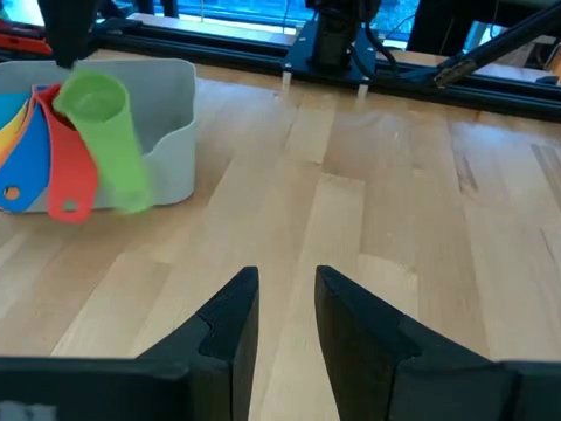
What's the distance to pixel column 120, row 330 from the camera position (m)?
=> Its depth is about 0.251 meters.
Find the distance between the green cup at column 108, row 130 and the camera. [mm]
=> The green cup at column 108, row 130 sits about 276 millimeters away.
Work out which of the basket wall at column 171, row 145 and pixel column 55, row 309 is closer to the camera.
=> Pixel column 55, row 309 is nearer the lens.
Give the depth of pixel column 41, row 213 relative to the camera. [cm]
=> It's roughly 32.2 centimeters from the lens.
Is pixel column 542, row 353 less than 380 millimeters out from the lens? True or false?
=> true
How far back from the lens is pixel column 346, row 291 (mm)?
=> Maybe 88 millimeters.
